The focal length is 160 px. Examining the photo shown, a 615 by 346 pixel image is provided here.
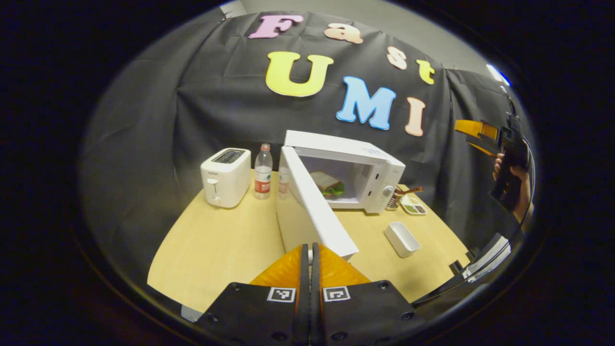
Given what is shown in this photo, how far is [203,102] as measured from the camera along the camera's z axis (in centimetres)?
57.4

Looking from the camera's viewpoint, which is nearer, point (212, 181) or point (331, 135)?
point (212, 181)

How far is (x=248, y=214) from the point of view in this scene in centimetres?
49.8

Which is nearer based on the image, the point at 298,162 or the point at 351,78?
the point at 298,162

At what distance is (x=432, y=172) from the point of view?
0.947 metres

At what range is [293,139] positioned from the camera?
0.518m

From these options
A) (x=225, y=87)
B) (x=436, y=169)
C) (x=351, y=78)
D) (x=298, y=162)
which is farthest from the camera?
(x=436, y=169)

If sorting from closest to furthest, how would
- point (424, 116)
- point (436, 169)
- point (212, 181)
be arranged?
1. point (212, 181)
2. point (424, 116)
3. point (436, 169)

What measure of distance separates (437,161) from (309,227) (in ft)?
4.327

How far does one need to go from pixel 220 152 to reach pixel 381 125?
2.868 feet

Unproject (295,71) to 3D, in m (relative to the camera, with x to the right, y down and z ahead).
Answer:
(-0.065, -0.603, 0.610)

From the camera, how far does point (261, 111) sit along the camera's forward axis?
0.673m

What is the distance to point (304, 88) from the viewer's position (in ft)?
2.150

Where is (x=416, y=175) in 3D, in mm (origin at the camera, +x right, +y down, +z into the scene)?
(832, -6, 971)

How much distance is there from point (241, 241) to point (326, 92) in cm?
82.6

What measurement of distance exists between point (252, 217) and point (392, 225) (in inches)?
20.32

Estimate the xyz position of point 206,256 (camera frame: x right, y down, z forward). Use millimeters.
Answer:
(-271, 245, 290)

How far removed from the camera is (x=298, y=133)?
62.7 centimetres

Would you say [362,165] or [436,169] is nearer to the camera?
[362,165]

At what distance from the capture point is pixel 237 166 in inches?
19.08

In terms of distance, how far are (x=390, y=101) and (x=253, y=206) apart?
97.9cm

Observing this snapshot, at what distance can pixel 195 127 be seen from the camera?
0.627m

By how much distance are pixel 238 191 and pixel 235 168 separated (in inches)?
4.33
